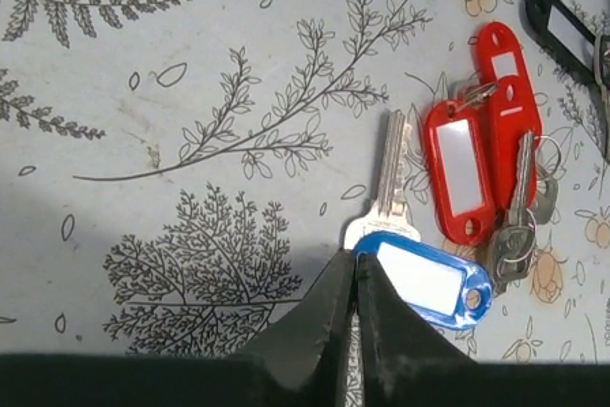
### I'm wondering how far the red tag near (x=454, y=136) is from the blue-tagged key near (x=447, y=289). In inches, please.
1.9 inches

